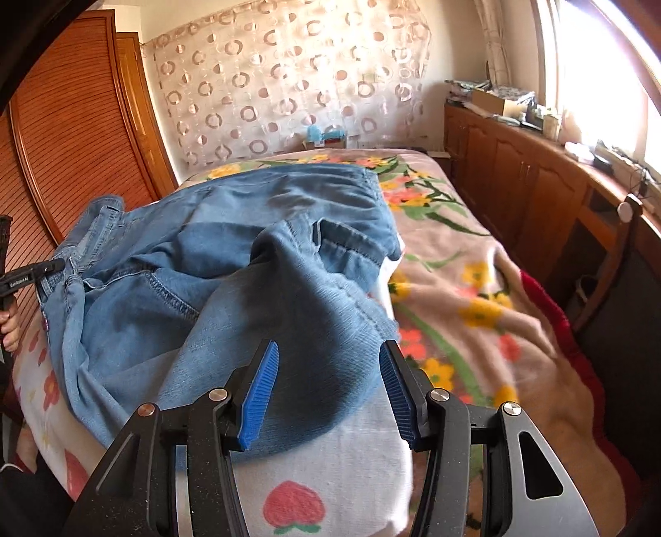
<question>Which object has the greater depth, pixel (332, 184) or pixel (400, 486)?</question>
<answer>pixel (332, 184)</answer>
<question>does pixel (376, 481) exceed 7 cm in distance from the camera
Answer yes or no.</question>
<answer>yes</answer>
<question>Along the viewing direction, how far away is pixel (247, 252)? Use centimetres.</question>
<answer>22.5</answer>
<question>Depth estimate for pixel (281, 211), please. Use centimetres.</question>
<answer>26.3</answer>
